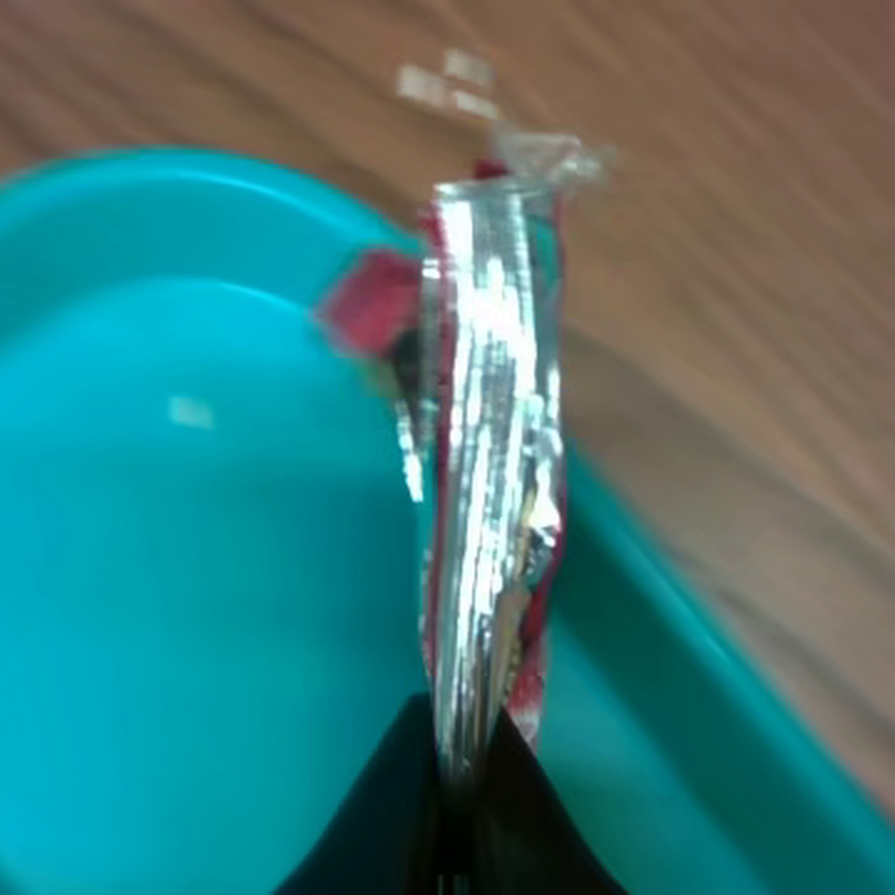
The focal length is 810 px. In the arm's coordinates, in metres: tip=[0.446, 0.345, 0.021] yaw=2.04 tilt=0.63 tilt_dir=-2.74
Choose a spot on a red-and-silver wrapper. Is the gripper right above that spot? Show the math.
Red-and-silver wrapper: pixel (448, 312)
Spot straight below the gripper: (441, 710)
Gap right in the image ≈ -0.002 m
Gap up in the image ≈ 0.042 m
Image right, in the arm's axes = (cos(yaw), sin(yaw)) = (cos(2.04), sin(2.04)) = (-0.452, 0.892)
Image up, in the arm's axes = (-sin(yaw), cos(yaw)) = (-0.892, -0.452)
Move = gap right * image right + gap up * image up = -0.002 * (-0.452, 0.892) + 0.042 * (-0.892, -0.452) = (-0.037, -0.021) m
Target = tip + move = (0.446, 0.345) + (-0.037, -0.021) = (0.409, 0.324) m
Length of the move = sqrt((-0.037)^2 + (-0.021)^2) = 0.043 m
Lined up (within 0.02 m)? 0.043 >= 0.02, so no
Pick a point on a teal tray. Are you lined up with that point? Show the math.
Teal tray: pixel (41, 650)
Spot straight below the gripper: (441, 710)
Gap right in the image ≈ -0.061 m
Gap up in the image ≈ 0.008 m
Image right, in the arm's axes = (cos(yaw), sin(yaw)) = (cos(2.04), sin(2.04)) = (-0.452, 0.892)
Image up, in the arm's axes = (-sin(yaw), cos(yaw)) = (-0.892, -0.452)
Move = gap right * image right + gap up * image up = -0.061 * (-0.452, 0.892) + 0.008 * (-0.892, -0.452) = (0.020, -0.058) m
Target = tip + move = (0.446, 0.345) + (0.020, -0.058) = (0.466, 0.287) m
Length of the move = sqrt(0.020^2 + (-0.058)^2) = 0.061 m
Lined up (within 0.02 m)? 0.061 >= 0.02, so no
